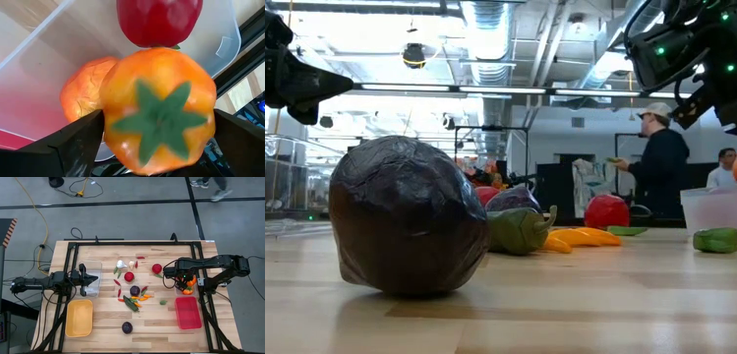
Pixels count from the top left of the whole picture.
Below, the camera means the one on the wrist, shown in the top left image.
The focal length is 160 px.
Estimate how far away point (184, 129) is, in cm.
8.4
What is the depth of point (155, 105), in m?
0.082
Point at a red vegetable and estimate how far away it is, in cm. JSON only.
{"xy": [159, 19], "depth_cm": 10.7}
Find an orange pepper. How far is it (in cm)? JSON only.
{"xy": [158, 108], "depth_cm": 8.2}
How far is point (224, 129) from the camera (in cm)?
8.9
